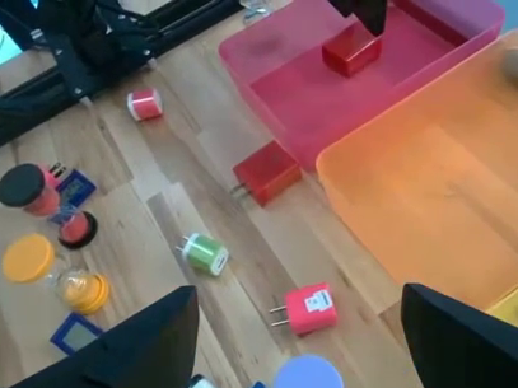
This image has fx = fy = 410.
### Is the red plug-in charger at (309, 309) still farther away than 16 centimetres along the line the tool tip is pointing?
Yes.

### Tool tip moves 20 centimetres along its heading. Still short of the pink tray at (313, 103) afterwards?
Yes.

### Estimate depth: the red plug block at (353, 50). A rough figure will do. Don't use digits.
Forty-eight centimetres.

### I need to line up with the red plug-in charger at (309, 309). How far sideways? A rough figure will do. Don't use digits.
Right two centimetres.

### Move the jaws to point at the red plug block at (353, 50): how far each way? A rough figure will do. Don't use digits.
Right nine centimetres and up eight centimetres.

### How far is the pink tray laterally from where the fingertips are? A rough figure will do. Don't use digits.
Right four centimetres.

